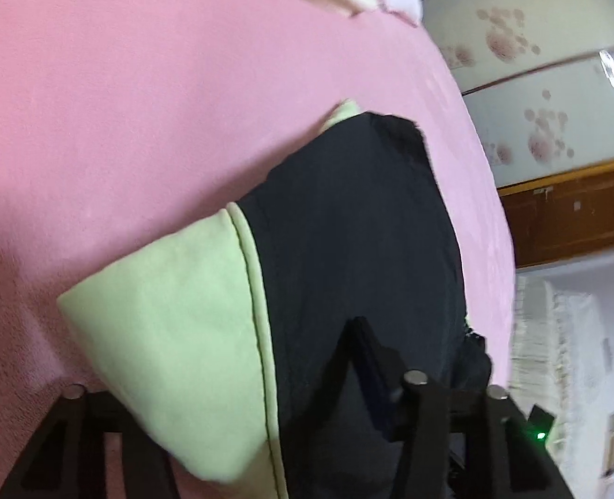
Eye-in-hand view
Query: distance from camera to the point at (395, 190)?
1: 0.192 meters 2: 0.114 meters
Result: 1
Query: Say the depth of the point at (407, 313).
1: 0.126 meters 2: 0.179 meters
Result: 2
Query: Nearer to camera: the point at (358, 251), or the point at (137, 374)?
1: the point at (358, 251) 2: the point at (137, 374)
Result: 2
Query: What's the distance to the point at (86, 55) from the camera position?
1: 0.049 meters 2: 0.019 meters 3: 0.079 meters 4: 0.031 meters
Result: 3
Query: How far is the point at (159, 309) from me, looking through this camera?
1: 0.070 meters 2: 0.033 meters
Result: 1
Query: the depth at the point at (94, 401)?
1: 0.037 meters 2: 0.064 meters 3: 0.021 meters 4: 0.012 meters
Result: 2
